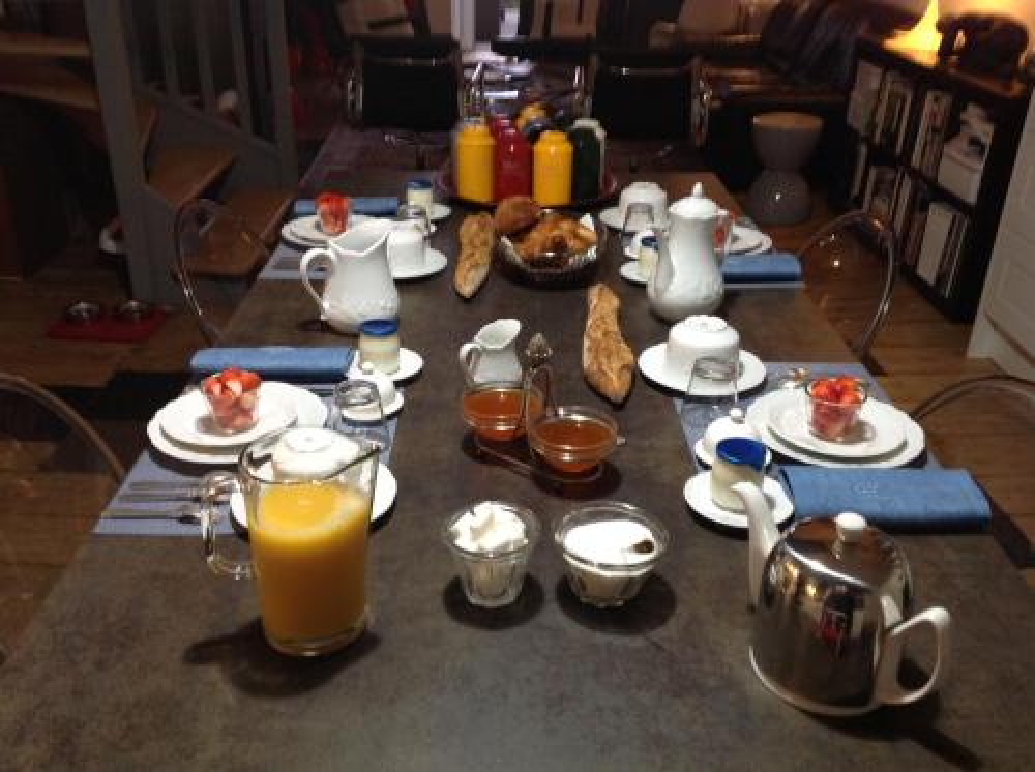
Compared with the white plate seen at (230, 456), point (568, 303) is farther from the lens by 0.5 m.
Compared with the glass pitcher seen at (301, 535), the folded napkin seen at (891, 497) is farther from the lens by 0.2 m.
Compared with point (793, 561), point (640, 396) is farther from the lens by 0.6 m.
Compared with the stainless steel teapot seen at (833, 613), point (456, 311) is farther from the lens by 0.9 m.
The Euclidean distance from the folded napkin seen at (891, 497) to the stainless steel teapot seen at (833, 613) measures 0.3 m.
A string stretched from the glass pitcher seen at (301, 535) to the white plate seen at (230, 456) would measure 0.4 m.
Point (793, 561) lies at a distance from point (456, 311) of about 1.0 m.
